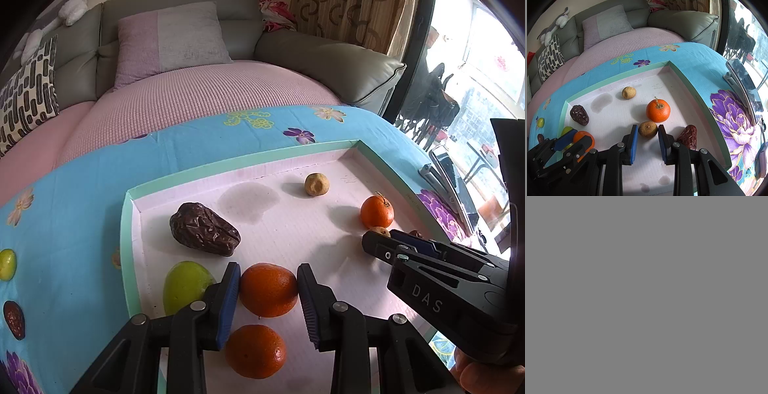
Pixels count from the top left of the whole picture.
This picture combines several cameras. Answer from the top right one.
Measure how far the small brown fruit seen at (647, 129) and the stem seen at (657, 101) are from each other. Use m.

0.040m

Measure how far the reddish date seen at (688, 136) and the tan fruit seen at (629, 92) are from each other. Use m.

0.121m

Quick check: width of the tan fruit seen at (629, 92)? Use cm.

2.7cm

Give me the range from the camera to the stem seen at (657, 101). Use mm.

129mm

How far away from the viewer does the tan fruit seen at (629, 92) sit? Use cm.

16.5cm

